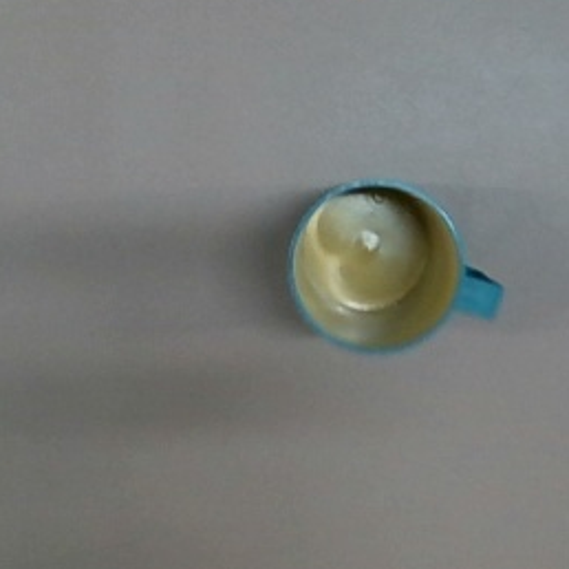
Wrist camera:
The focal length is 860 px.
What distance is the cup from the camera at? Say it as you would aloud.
Forty-nine centimetres.
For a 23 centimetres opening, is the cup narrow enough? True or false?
True.
